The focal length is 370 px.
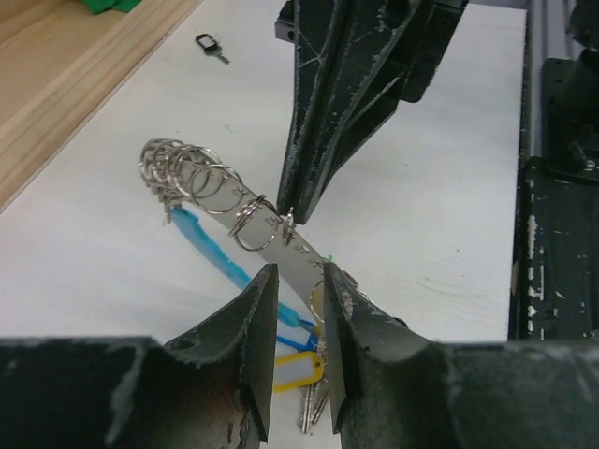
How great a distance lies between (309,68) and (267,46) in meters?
0.432

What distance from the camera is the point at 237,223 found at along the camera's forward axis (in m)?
0.158

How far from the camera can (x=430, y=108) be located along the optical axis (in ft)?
1.369

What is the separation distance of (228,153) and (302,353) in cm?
22.4

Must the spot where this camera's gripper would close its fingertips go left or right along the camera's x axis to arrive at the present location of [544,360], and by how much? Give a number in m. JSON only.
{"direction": "right", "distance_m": 0.024}

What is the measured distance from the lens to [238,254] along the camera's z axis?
31.8 cm

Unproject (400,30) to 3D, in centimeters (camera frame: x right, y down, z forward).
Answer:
(3.0, -6.0, 11.3)

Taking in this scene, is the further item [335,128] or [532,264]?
[532,264]

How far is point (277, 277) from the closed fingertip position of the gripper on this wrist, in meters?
0.018

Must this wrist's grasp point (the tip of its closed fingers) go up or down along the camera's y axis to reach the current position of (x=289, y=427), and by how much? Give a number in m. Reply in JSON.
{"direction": "down", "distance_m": 0.117}

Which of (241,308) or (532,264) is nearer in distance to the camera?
(241,308)

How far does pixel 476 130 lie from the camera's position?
0.395 metres

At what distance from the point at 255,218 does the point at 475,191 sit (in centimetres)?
26.8

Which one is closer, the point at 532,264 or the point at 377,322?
the point at 377,322

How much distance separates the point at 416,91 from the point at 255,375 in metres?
0.143

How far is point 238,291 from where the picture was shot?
0.299 metres

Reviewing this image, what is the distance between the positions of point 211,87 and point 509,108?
0.356 metres

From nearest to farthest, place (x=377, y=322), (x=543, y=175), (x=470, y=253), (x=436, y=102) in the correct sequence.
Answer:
(x=377, y=322) → (x=470, y=253) → (x=543, y=175) → (x=436, y=102)

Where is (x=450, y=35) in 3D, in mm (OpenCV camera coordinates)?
(56, -73, 140)

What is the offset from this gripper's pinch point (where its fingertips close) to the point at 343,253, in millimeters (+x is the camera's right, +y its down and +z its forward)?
(36, 6, 166)

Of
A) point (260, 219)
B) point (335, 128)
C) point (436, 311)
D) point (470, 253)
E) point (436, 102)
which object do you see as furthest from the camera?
point (436, 102)

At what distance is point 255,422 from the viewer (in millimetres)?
80

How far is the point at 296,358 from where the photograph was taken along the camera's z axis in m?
0.265

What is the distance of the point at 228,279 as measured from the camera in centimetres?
30.4

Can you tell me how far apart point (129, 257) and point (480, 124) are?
38.3 centimetres

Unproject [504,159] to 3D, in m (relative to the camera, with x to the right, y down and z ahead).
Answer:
(0.203, -0.065, 0.369)

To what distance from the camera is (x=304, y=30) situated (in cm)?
12.0
